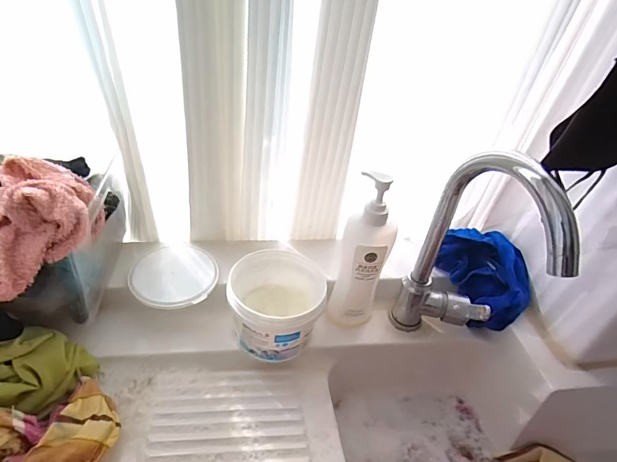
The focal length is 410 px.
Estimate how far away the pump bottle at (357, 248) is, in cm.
54.8
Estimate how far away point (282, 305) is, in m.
0.518
